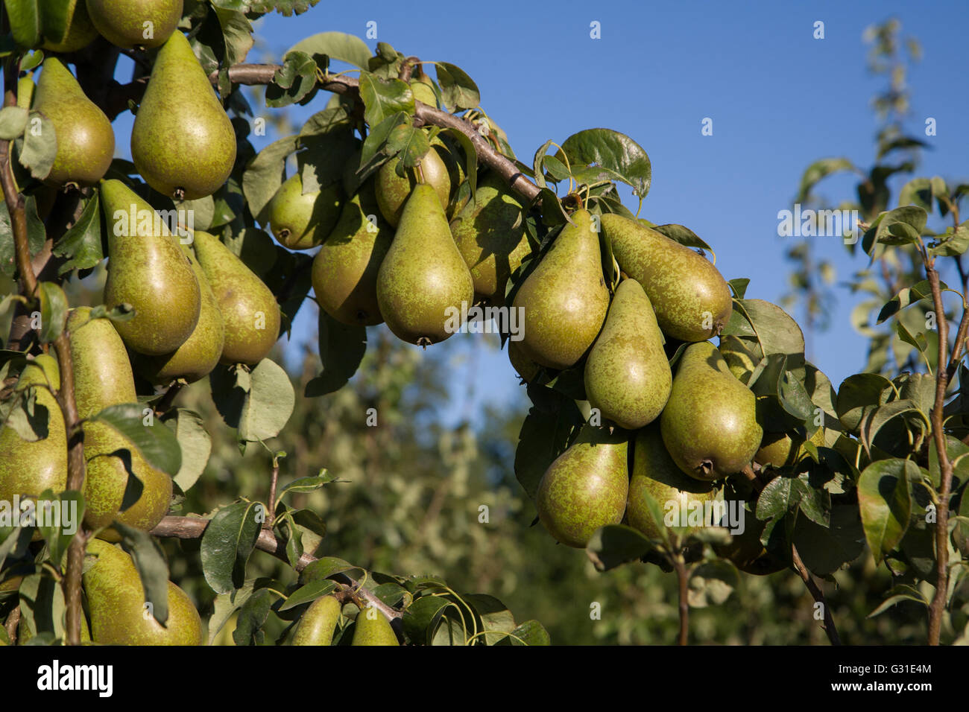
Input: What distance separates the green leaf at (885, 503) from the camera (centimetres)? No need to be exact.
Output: roughly 71 cm
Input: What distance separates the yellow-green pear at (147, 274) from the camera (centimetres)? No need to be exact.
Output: roughly 77 cm
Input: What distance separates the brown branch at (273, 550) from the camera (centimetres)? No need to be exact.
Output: roughly 88 cm
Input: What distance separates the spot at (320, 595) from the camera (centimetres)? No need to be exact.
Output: roughly 80 cm
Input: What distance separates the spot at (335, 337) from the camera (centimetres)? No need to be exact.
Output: roughly 100 cm
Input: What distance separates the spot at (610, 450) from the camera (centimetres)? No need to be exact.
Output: roughly 79 cm
